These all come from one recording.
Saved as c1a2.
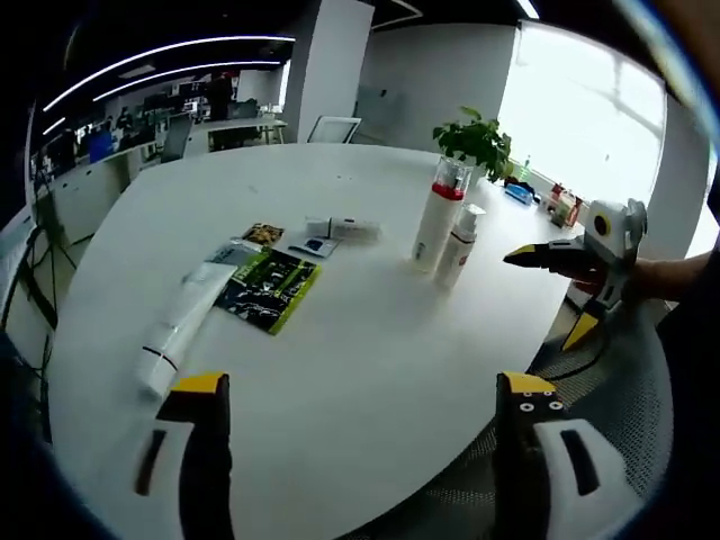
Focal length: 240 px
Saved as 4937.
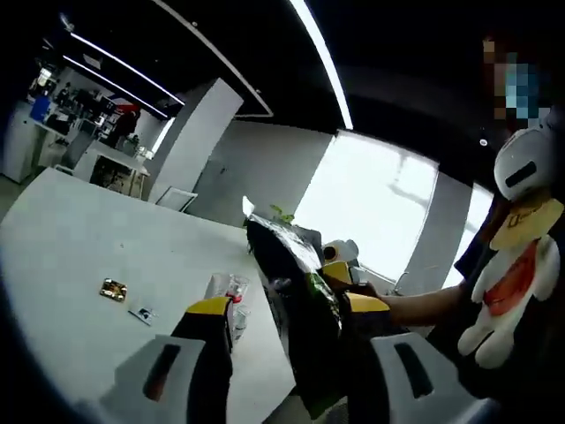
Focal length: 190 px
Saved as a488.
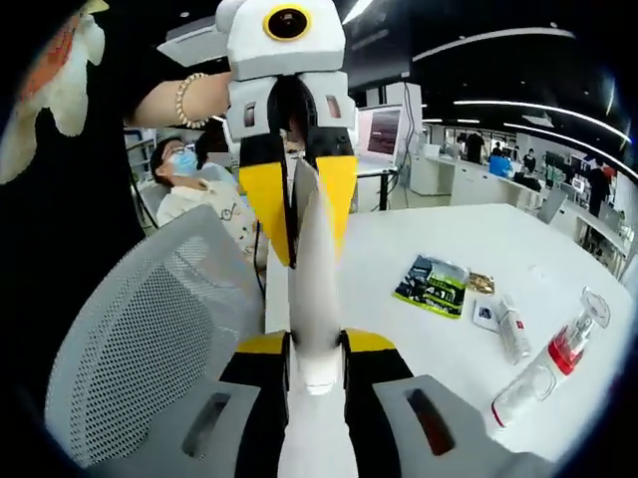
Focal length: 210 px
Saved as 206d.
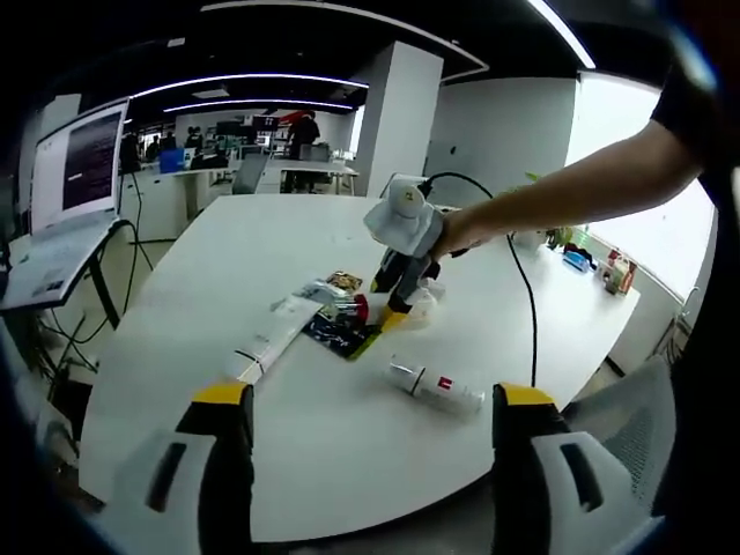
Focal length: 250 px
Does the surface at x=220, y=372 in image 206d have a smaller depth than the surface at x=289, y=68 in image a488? Nope
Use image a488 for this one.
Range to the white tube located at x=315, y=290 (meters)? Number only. 0.086
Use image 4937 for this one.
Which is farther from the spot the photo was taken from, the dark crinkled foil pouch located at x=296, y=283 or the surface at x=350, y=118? surface at x=350, y=118
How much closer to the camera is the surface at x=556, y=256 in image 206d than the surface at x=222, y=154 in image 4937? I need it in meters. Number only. 2.609
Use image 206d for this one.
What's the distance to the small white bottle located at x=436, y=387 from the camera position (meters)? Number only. 0.244
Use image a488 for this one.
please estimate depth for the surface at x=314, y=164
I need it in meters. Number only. 0.102
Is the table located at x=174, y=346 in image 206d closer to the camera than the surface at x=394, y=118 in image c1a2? Yep
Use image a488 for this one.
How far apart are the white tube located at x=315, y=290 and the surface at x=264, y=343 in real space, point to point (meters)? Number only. 0.038
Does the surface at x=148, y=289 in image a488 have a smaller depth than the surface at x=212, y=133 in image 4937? Yep
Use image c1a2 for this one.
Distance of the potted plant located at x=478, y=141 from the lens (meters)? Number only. 0.778
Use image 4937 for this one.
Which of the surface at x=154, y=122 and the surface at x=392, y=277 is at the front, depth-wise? surface at x=392, y=277
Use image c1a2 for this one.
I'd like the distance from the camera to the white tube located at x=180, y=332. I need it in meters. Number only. 0.172
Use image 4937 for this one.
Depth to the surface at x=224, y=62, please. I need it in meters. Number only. 2.013
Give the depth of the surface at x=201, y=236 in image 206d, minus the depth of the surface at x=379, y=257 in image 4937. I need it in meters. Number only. -1.618
